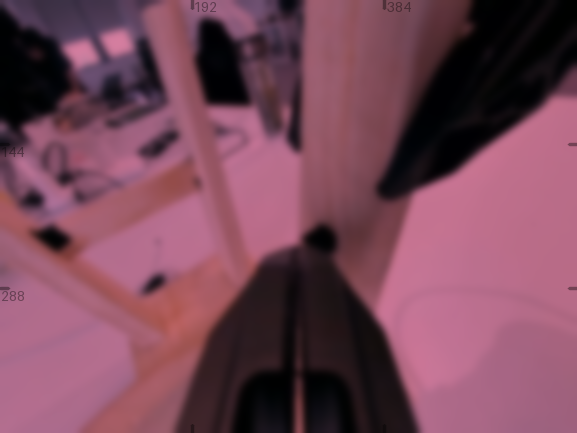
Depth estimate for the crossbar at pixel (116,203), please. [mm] Looks like 202 millimetres.
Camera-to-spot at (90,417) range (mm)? Approximately 218 millimetres.
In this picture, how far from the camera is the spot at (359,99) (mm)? It's about 80 millimetres away.
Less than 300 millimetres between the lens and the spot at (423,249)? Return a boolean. True
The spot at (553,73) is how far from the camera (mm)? That's 66 millimetres.
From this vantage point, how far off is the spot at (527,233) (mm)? About 247 millimetres.
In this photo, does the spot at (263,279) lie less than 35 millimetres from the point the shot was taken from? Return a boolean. False
